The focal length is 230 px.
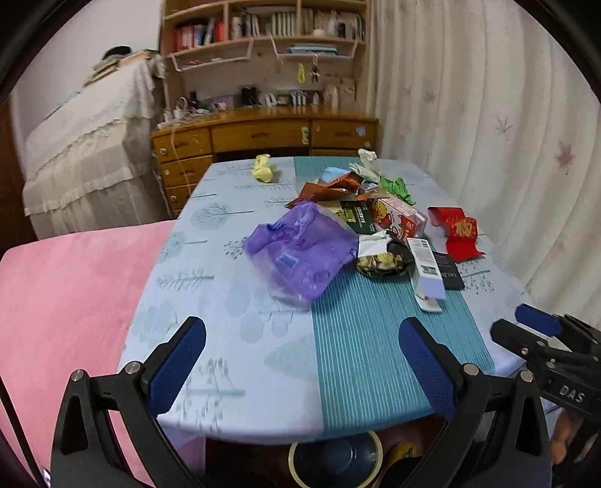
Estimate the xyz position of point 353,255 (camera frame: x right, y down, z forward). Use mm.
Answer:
(72, 2, 304)

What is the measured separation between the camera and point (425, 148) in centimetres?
67.7

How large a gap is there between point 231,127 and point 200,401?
44.13 inches

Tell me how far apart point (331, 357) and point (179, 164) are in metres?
1.219

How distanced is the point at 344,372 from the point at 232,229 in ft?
0.947

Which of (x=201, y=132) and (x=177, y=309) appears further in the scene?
(x=201, y=132)

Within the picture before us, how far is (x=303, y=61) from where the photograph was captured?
95.2cm

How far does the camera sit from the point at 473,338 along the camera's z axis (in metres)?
0.228

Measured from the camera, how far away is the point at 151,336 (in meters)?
0.232

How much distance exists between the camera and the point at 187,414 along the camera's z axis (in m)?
0.170

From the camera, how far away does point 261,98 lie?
1235 millimetres

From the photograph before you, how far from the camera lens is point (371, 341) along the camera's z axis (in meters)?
0.239

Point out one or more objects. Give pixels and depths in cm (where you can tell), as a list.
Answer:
- red envelope (458, 233): 34.1 cm
- pink bed (63, 300)
- dark crumpled wrapper (381, 260): 28.2 cm
- covered piano (89, 146)
- dark blue bin (335, 460)
- curtain (488, 131)

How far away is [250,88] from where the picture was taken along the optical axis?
1176 millimetres

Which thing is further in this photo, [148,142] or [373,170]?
[148,142]

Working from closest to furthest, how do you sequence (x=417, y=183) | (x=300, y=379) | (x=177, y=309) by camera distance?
1. (x=300, y=379)
2. (x=177, y=309)
3. (x=417, y=183)

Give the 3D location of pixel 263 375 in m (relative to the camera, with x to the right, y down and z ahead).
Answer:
(-0.037, 0.125, 0.211)

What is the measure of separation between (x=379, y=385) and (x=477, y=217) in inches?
20.79
